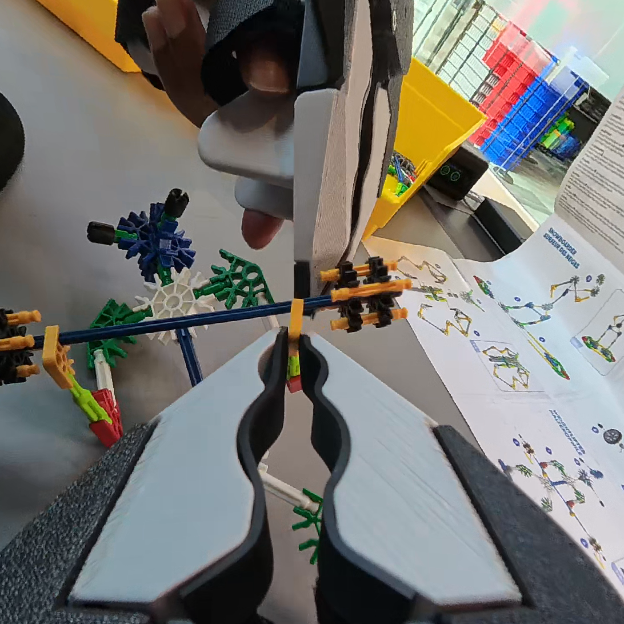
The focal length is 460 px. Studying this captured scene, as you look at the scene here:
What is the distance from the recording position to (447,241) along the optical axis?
564 mm

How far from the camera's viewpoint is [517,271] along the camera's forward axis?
21.45 inches

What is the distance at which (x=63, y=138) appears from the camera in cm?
31.3

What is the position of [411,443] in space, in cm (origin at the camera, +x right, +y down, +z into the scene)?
(2.0, 2.7, 9.0)

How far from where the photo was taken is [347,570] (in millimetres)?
65

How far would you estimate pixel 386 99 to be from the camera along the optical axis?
0.205 metres

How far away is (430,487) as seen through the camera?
0.257 feet

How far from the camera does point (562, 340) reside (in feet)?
1.574

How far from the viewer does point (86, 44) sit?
0.425 metres

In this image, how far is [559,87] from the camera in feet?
15.017

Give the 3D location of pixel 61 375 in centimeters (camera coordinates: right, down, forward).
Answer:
(-8.0, 2.2, 14.2)
